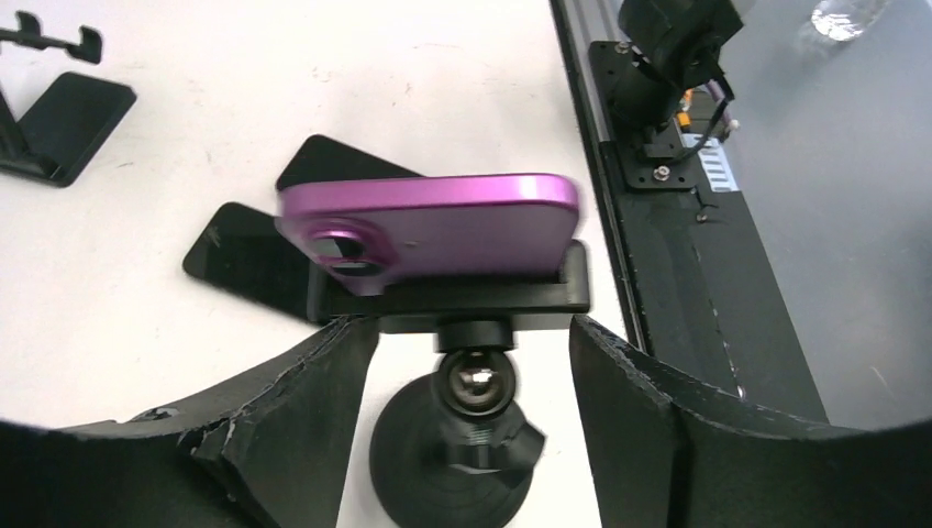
Q: How far to the left or right of where the gripper is pointing is the purple phone at pixel [440, 226]? No need to be exact. Reply in plain English.
A: In the left-right direction, the purple phone at pixel [440, 226] is displaced from the claw by 6 mm to the left.
Q: Compute the depth of the purple phone at pixel [440, 226] in camera coordinates. No need to be exact. Reply in plain English.
A: The purple phone at pixel [440, 226] sits 116 mm from the camera.
